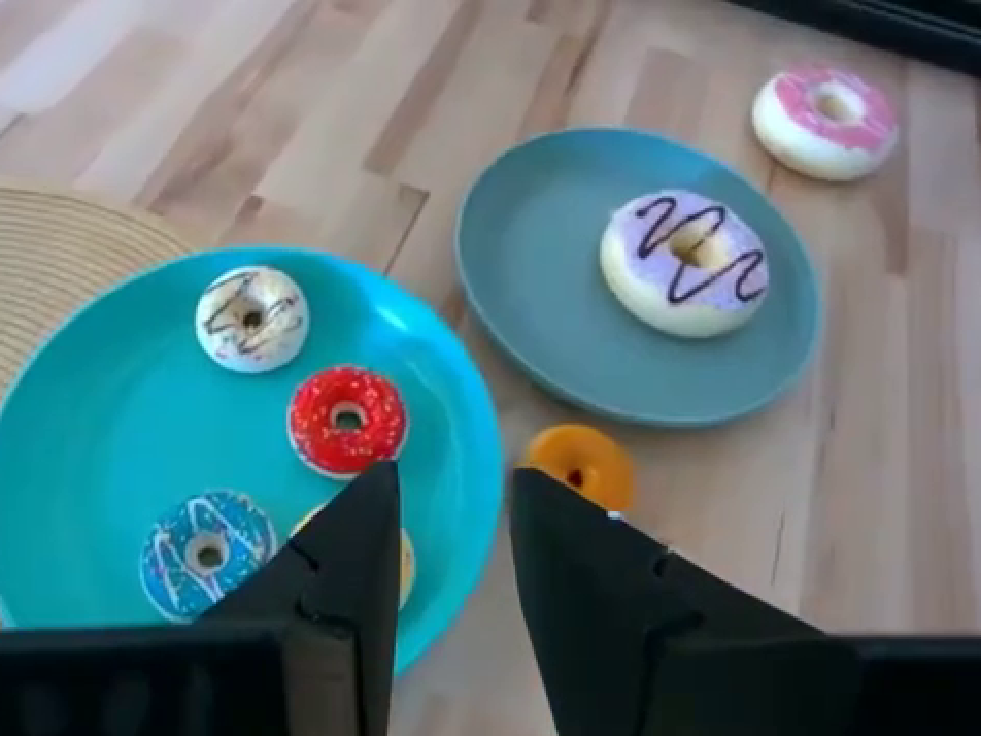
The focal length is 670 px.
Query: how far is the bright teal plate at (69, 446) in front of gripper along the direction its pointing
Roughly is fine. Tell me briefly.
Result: 15 centimetres in the pointing direction.
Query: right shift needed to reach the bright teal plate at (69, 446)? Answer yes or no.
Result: no
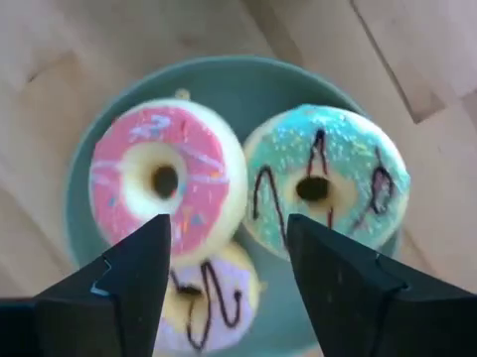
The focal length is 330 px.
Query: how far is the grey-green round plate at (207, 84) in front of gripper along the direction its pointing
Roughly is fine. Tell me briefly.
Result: 8 centimetres in the pointing direction.
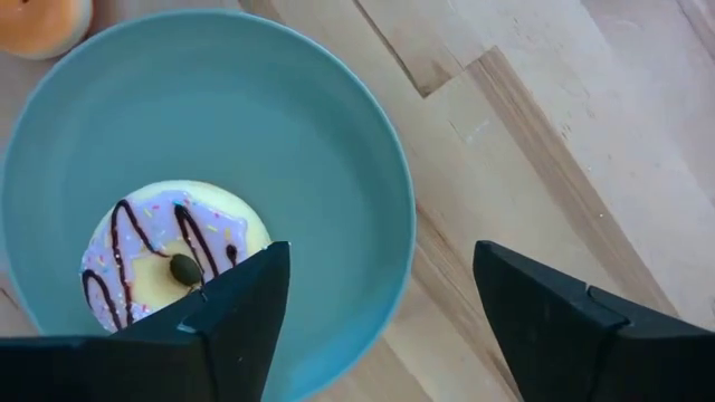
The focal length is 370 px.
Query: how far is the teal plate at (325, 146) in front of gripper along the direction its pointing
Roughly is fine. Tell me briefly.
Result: 8 centimetres in the pointing direction.
